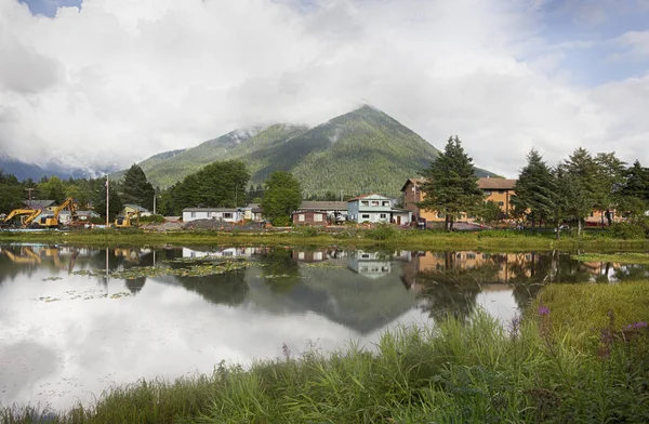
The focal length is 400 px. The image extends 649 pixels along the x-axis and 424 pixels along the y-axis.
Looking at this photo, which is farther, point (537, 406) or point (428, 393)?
point (428, 393)

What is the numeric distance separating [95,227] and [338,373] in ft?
182

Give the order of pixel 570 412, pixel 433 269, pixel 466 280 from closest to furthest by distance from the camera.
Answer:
1. pixel 570 412
2. pixel 466 280
3. pixel 433 269

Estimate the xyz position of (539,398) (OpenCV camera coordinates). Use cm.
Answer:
(147, 128, 277)

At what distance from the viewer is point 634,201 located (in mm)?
45125

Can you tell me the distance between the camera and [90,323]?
12.6 metres

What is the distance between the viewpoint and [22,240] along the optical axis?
4359 cm

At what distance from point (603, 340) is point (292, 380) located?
4234 mm

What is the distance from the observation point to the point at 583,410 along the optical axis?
319cm

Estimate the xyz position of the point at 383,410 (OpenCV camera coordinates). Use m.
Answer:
(0.65, 2.19, 4.45)

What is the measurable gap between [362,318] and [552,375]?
863 centimetres

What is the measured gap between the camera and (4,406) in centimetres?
703

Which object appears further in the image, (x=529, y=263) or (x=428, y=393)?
(x=529, y=263)

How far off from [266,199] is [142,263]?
3828cm

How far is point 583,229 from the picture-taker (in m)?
49.0

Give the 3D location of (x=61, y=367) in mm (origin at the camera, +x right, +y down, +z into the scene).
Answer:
(-5922, 3490, 9078)

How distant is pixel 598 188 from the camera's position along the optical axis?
151 feet

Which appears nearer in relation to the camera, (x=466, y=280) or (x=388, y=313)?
(x=388, y=313)

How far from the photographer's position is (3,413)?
6.20m

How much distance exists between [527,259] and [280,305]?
23262 mm

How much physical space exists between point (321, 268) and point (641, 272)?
18.4m

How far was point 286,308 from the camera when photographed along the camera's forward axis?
14.4 m

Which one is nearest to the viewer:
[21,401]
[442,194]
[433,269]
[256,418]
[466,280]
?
[256,418]
